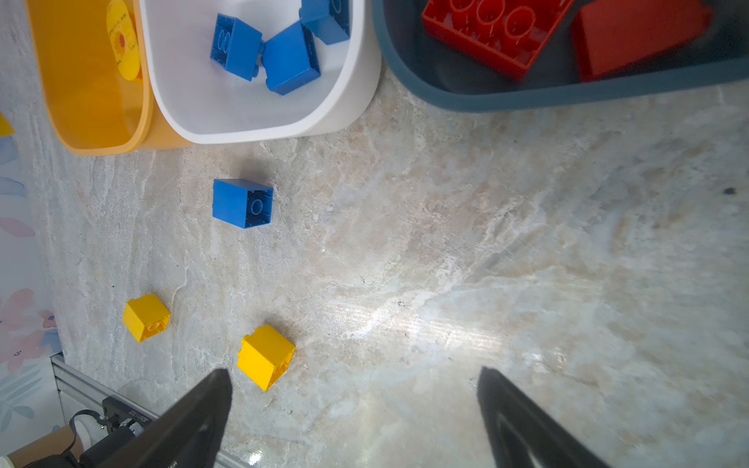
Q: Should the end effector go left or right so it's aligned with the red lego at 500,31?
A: right
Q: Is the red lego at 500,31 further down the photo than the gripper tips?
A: no
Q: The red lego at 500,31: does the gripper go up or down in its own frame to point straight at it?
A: up
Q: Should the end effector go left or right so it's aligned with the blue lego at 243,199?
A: left
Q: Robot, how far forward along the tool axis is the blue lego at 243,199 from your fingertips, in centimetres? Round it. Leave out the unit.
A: 14
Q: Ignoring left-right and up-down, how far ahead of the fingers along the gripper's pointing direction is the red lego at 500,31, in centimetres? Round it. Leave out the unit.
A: 11
